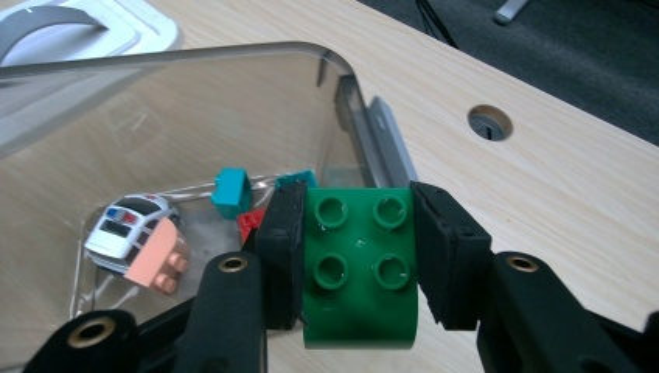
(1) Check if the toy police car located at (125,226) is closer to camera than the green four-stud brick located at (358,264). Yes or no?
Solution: No
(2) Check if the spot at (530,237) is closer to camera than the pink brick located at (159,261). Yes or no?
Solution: No
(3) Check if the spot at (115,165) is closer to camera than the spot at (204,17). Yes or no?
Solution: Yes
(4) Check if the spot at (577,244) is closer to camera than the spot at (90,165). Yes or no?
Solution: No
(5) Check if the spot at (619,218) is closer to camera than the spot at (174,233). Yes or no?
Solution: No
